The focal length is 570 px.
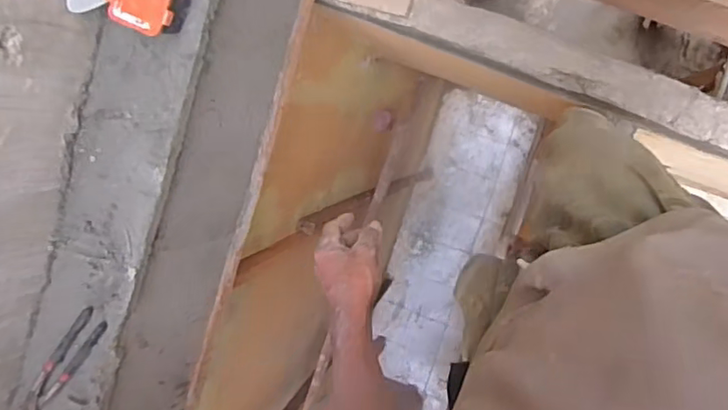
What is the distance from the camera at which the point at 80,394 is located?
1.00 metres

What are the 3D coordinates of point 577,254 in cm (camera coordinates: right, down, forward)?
(19.4, 4.5, 49.9)

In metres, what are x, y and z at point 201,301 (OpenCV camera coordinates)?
(-0.317, 0.189, 1.195)

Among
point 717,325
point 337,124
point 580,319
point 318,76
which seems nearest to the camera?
point 717,325

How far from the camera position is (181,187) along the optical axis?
985 mm

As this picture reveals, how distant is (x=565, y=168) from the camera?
739mm

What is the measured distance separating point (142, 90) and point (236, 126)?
0.654 ft

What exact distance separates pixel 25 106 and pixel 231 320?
1.06 metres

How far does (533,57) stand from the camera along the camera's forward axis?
110.4 cm

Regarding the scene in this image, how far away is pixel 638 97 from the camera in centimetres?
103.8

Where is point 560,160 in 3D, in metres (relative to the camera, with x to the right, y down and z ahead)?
(0.277, -0.062, 0.767)

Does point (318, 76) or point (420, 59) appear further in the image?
point (420, 59)

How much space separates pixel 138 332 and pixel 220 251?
21.8 centimetres

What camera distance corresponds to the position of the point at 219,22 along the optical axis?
3.026ft

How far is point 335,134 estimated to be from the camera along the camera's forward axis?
219.1cm

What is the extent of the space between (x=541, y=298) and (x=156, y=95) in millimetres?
667

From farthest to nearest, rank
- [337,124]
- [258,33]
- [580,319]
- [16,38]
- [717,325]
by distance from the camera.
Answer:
[337,124] > [258,33] > [16,38] > [580,319] > [717,325]

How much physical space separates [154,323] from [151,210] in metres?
0.24

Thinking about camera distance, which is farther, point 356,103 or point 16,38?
point 356,103

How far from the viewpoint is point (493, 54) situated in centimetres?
113.4

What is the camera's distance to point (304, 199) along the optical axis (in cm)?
205.7

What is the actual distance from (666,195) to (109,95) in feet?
2.67

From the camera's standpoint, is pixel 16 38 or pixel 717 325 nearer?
pixel 717 325
